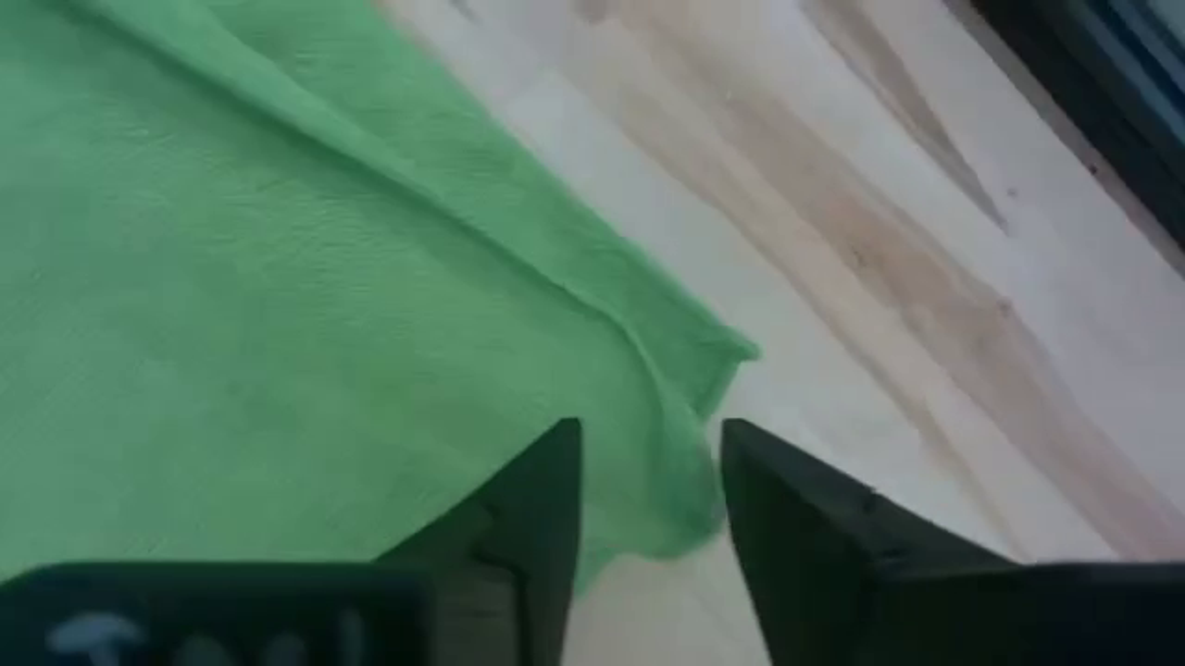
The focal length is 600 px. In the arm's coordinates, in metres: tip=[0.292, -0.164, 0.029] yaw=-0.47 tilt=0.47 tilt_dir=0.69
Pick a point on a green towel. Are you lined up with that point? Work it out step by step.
Green towel: pixel (323, 298)
Where the gripper would land: (598, 420)
Offset right in the picture ≈ -0.068 m
Offset up in the picture ≈ 0.030 m
Picture right, in the arm's axes = (cos(yaw), sin(yaw)) = (cos(-0.47), sin(-0.47)) = (0.892, -0.453)
Picture up, in the arm's axes = (-sin(yaw), cos(yaw)) = (0.453, 0.892)
Move = offset right × picture right + offset up × picture up = -0.068 × (0.892, -0.453) + 0.030 × (0.453, 0.892) = (-0.047, 0.058) m
Target = tip + move = (0.292, -0.164) + (-0.047, 0.058) = (0.245, -0.106) m
Distance to move = √((-0.047)² + 0.058²) = 0.075 m
Lined up (within 0.02 m)? 0.075 ≥ 0.02, so no
